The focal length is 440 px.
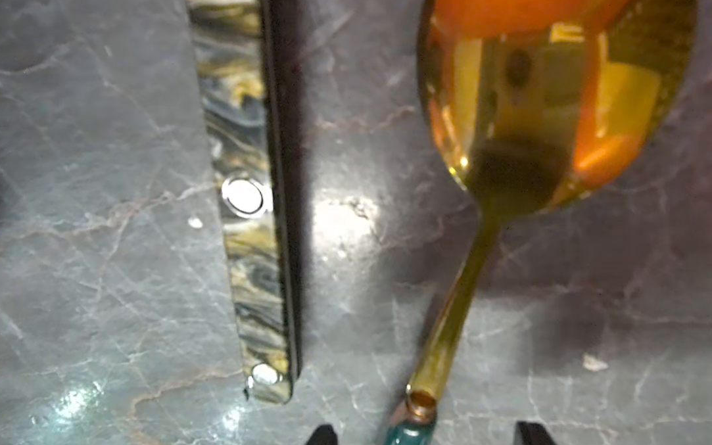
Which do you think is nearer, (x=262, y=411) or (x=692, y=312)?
(x=692, y=312)

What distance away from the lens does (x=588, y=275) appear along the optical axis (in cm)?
8.7

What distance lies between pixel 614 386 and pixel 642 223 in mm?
43

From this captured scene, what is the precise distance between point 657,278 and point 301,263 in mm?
77

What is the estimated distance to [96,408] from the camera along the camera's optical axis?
0.15 metres

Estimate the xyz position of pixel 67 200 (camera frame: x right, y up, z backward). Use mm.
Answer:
(-64, 5, -112)

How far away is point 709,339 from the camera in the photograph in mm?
87

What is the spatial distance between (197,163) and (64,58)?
3.0 cm

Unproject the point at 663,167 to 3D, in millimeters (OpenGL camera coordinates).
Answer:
(56, 9, -73)

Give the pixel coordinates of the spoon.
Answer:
(511, 155)

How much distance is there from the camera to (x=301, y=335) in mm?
115

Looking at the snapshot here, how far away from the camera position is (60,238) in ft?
0.39

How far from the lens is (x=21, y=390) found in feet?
0.51

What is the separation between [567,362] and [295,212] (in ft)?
0.23

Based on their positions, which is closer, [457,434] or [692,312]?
[692,312]

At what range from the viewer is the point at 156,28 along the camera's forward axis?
0.282 feet

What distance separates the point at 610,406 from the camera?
0.338 ft

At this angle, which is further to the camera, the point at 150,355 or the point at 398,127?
the point at 150,355

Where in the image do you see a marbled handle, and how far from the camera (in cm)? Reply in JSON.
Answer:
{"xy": [247, 122], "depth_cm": 7.9}
